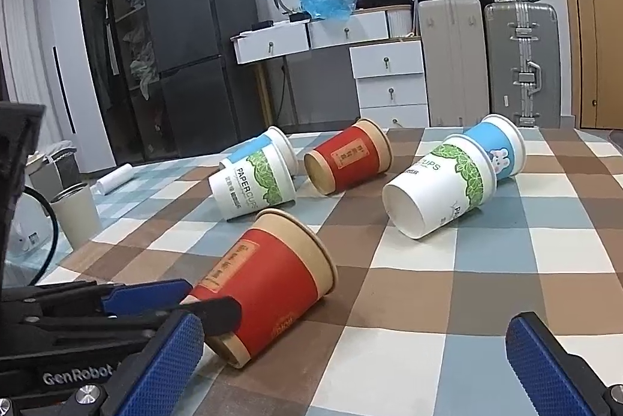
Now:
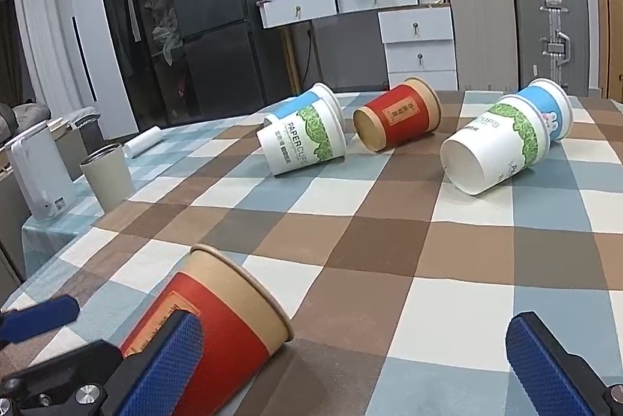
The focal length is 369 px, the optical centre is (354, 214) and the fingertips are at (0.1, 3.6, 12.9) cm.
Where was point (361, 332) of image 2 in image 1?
[288, 380]
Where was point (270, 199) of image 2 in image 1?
[220, 244]
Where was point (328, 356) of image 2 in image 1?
[254, 402]
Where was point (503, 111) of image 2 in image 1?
[446, 153]
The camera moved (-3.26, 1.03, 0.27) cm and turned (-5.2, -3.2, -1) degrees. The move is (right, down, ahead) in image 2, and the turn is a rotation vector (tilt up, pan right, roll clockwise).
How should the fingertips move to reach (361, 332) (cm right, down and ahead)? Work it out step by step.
Same point in image 1: (288, 380)
Lens distortion: too large to triangulate
Estimated depth ≈ 20.6 cm
Right of the camera ≈ 0.4 cm
Down from the camera ≈ 6.8 cm
Offset = (right, down, depth) - fingertips = (0.4, 6.8, 20.6) - (0.1, 3.6, 12.9) = (0.3, 3.2, 7.7) cm
Between the fingers? no
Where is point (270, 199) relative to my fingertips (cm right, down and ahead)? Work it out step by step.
Same point in image 1: (220, 244)
Lens distortion: too large to triangulate
Estimated depth ≈ 36.3 cm
Right of the camera ≈ -8.5 cm
Down from the camera ≈ -1.5 cm
Offset = (right, down, depth) - fingertips = (-8.5, -1.5, 36.3) - (0.1, 3.6, 12.9) = (-8.6, -5.1, 23.4) cm
Between the fingers? no
